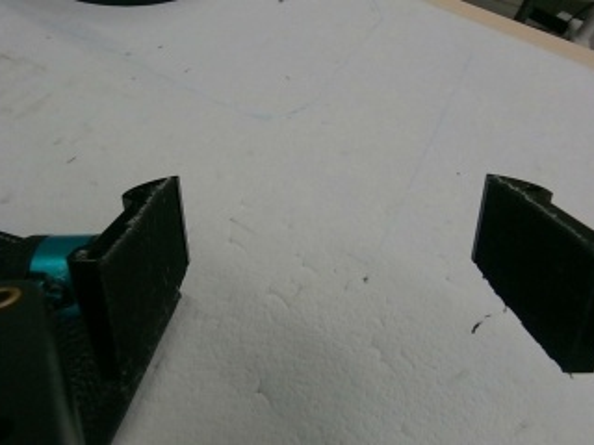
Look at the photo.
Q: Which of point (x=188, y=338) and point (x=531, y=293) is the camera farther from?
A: point (x=188, y=338)
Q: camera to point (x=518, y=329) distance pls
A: around 16.8 cm
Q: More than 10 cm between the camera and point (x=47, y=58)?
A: yes
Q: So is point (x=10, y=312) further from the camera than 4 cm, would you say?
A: yes
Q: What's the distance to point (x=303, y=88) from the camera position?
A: around 24.3 cm
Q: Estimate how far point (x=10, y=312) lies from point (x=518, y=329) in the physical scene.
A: around 17.7 cm
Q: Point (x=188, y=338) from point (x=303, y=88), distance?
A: around 16.1 cm
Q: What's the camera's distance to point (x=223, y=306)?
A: around 15.9 cm
